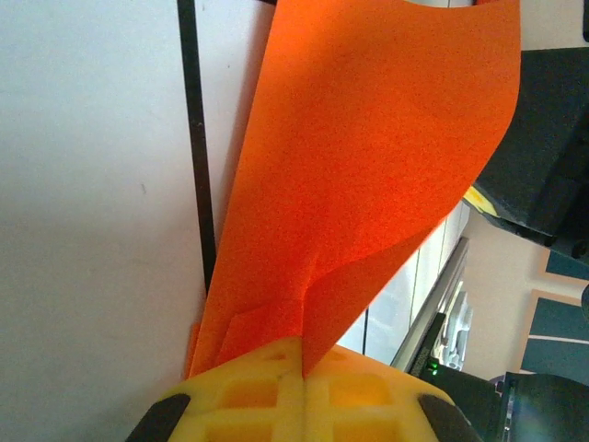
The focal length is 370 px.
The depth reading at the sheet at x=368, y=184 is 10.0cm.
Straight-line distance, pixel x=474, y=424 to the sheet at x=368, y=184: 28.7cm.
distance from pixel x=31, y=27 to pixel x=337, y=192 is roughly 7.0cm
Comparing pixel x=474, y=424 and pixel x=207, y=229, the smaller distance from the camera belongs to pixel x=207, y=229.
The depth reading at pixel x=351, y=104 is 9.8cm.
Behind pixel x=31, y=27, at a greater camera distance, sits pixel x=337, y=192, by 5.3cm.
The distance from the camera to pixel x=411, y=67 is 10.9cm.
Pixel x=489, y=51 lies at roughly 10.9cm from the camera.
